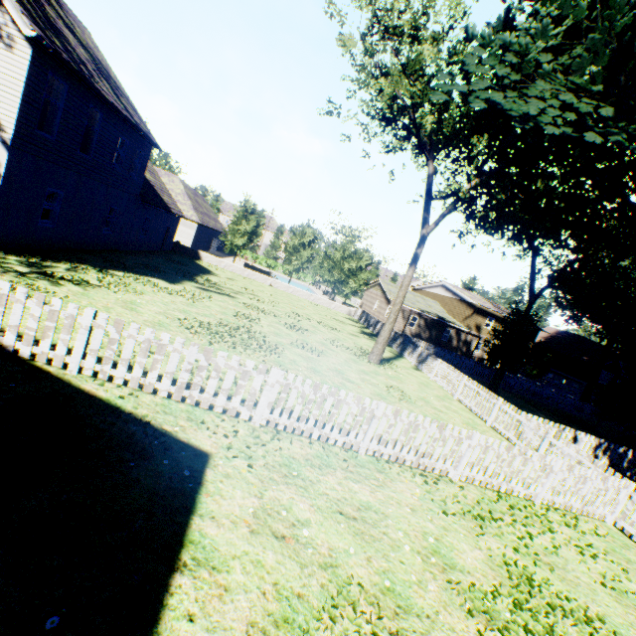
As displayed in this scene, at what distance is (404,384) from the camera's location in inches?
590

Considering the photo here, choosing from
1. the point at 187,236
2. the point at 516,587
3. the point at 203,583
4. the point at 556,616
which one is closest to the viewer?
the point at 203,583

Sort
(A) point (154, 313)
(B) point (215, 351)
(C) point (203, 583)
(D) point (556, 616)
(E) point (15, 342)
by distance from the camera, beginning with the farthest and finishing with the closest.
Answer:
(A) point (154, 313) → (B) point (215, 351) → (E) point (15, 342) → (D) point (556, 616) → (C) point (203, 583)

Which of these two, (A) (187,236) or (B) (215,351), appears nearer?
(B) (215,351)

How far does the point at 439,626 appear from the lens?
3865mm

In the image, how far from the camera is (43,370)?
5.70 m

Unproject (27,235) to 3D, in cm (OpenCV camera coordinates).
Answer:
(-1138, -325, 1245)

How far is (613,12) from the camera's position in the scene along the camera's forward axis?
28.8 feet

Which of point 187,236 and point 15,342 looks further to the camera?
point 187,236

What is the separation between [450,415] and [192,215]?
3488 centimetres

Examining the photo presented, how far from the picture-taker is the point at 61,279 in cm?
1069

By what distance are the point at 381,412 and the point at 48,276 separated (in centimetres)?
1137

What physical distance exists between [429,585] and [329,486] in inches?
77.3

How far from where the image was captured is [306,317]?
2266 cm

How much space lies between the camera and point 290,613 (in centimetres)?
336

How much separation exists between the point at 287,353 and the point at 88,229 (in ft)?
41.6

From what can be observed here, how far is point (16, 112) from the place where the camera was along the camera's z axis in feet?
33.7

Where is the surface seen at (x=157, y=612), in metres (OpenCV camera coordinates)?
(-1.48, 2.72, 2.93)

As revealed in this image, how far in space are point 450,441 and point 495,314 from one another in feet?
132

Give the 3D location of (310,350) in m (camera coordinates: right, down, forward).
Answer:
(-0.34, 1.45, 14.32)

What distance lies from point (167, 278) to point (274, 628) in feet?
56.0

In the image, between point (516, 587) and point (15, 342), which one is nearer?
point (516, 587)

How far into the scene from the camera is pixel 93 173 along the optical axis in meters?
15.1
